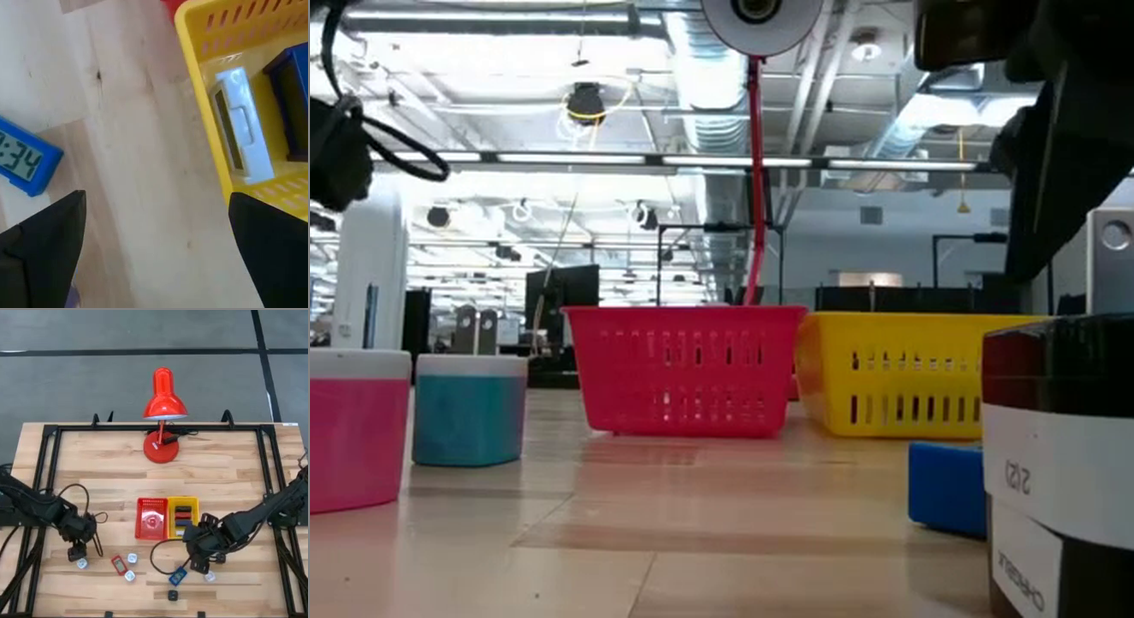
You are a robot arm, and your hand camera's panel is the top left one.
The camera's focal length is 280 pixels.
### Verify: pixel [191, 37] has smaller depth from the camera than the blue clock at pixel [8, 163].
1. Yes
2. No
1

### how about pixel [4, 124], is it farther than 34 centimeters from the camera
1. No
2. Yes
1

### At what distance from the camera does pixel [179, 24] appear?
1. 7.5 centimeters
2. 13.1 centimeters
2

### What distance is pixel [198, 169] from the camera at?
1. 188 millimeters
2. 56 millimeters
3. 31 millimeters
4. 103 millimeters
1

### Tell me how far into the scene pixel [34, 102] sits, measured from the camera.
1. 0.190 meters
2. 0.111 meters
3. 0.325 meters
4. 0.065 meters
1

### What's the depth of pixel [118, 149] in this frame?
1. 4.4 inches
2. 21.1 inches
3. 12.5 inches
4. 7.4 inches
4

